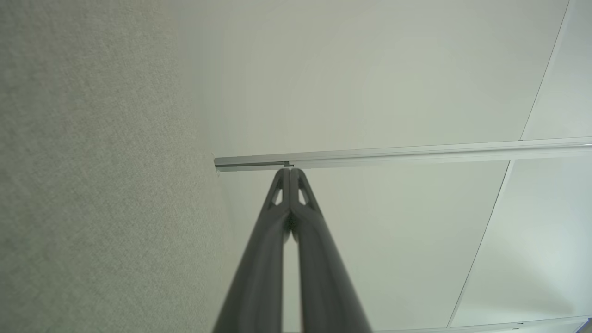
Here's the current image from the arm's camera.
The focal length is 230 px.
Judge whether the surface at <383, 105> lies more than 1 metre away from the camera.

No.

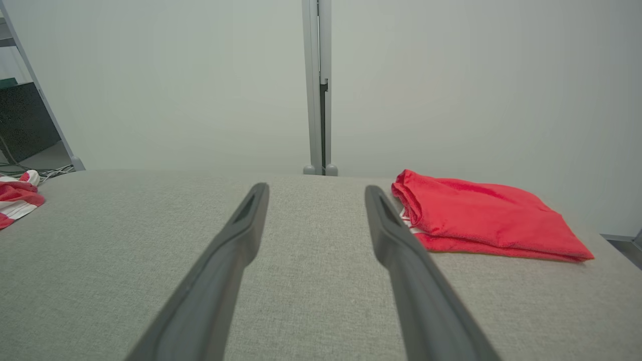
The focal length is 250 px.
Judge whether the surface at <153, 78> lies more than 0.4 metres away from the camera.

Yes.

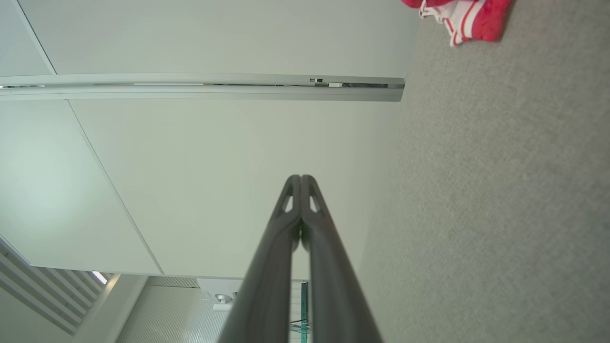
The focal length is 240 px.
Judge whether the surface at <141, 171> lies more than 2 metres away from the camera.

No.

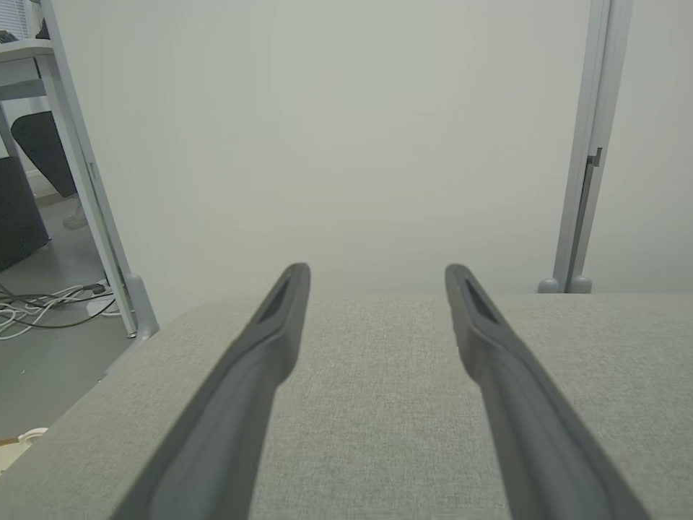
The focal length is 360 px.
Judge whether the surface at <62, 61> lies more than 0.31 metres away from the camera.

Yes.

